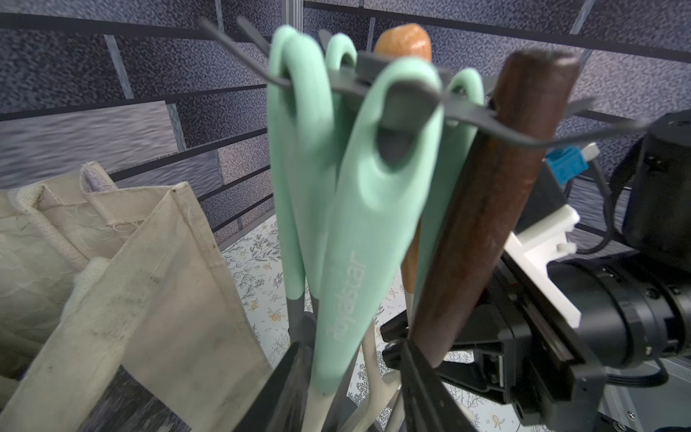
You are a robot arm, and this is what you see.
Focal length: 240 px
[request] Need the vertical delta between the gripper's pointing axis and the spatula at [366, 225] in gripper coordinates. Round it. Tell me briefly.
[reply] About 0.06 m up.
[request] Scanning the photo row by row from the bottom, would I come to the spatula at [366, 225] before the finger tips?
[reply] No.
